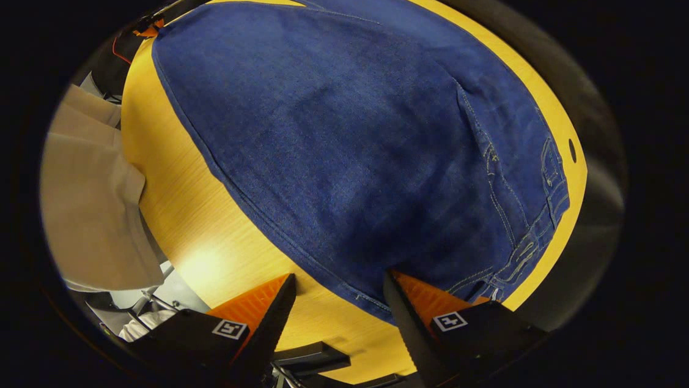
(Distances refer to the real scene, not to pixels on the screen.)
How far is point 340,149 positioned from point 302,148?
0.024 m

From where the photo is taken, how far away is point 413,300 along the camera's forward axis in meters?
0.090

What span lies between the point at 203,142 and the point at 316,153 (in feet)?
0.279

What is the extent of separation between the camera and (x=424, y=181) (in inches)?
5.04

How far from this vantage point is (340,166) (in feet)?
0.399

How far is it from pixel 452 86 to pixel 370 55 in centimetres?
7.7

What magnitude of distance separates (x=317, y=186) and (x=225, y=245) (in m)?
0.083

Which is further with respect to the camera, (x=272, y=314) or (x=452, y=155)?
(x=452, y=155)

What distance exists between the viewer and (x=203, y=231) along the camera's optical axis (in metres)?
0.116

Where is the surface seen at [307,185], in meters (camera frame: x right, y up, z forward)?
(-0.022, 0.006, 0.119)

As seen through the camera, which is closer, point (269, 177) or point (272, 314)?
point (272, 314)

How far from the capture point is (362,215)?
12.4 cm

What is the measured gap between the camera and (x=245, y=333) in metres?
0.055

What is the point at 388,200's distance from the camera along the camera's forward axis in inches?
4.93

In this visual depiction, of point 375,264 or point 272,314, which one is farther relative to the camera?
point 375,264

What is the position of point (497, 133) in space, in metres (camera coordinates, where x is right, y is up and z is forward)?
(0.147, 0.065, 0.138)

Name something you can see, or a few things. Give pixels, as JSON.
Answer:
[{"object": "person", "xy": [94, 207]}]

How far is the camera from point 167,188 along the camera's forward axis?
0.111 meters
